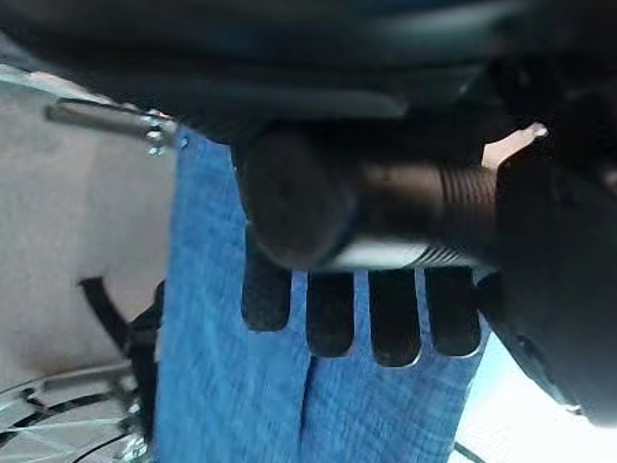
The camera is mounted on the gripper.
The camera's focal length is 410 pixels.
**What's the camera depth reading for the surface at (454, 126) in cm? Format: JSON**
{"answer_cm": 7.1}

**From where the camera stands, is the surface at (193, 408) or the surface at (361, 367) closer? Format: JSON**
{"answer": "surface at (361, 367)"}

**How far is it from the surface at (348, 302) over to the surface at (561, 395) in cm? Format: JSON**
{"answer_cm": 7.5}

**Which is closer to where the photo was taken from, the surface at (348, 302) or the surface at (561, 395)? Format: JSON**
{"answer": "surface at (561, 395)"}

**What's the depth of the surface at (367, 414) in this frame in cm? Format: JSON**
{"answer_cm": 23.5}

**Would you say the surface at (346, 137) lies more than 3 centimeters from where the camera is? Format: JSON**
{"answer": true}

